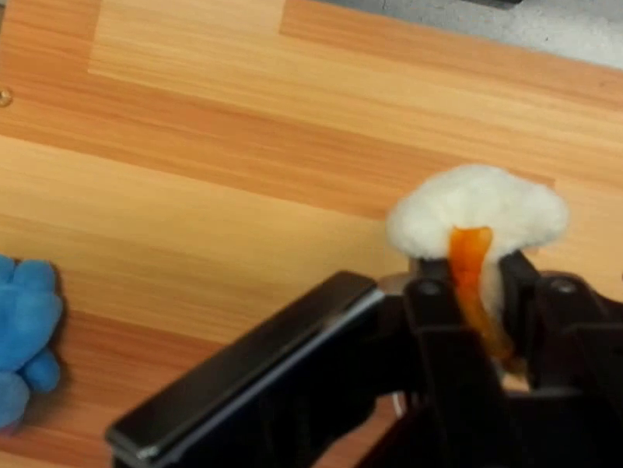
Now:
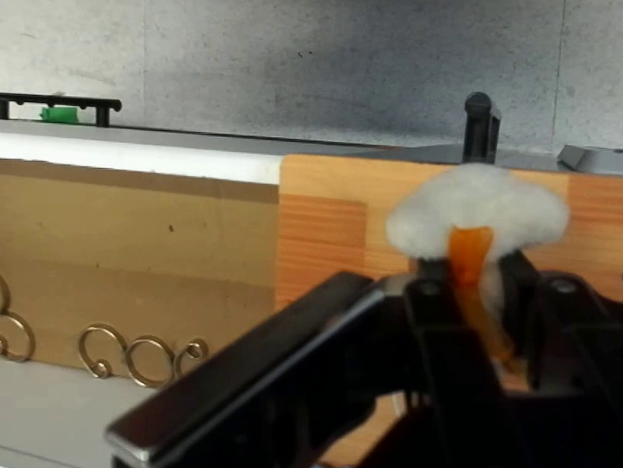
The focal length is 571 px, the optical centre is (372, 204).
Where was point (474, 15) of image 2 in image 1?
hidden
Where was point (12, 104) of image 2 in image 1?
out of view
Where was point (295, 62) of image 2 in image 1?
hidden
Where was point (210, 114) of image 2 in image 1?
hidden
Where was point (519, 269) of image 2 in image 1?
on the gripper
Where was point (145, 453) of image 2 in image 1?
on the gripper
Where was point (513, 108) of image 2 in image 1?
hidden
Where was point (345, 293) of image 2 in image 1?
on the gripper
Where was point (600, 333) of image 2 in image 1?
on the gripper
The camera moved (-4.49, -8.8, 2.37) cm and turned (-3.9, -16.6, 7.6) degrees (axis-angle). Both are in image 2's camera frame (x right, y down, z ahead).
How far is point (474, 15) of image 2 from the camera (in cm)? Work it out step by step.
Same point in image 1: hidden, so can't triangulate
Estimated depth ≈ 76.6 cm
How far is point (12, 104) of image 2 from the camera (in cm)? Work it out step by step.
Same point in image 1: out of view, so can't triangulate
Estimated depth ≈ 77.9 cm
